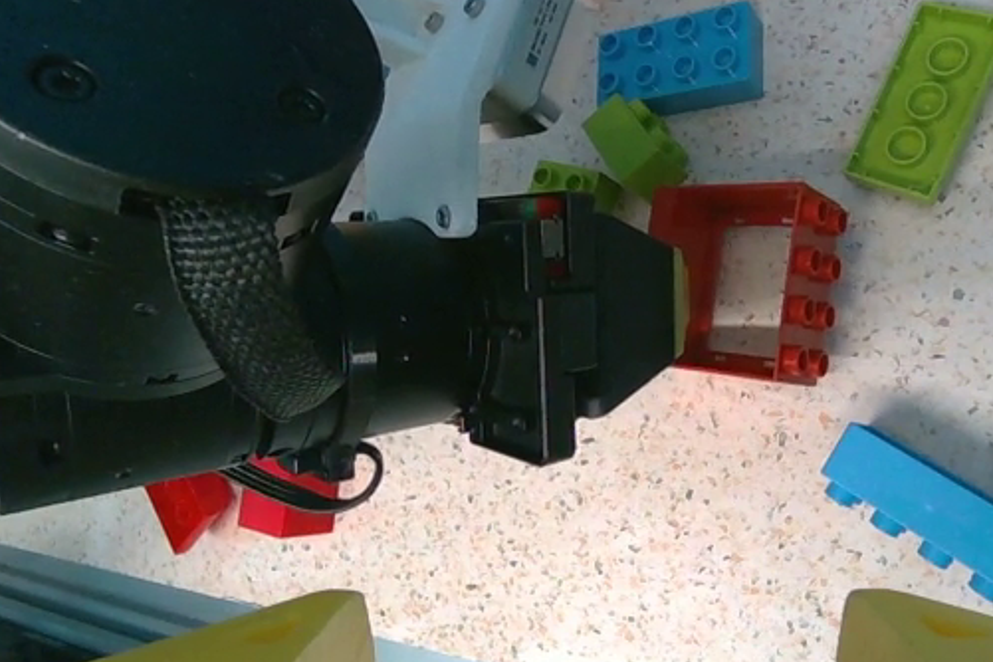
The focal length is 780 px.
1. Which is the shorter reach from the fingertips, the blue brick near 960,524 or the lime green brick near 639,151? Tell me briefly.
It would be the blue brick.
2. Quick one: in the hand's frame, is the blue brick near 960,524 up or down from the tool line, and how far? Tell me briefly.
Move the gripper 7.3 cm down.
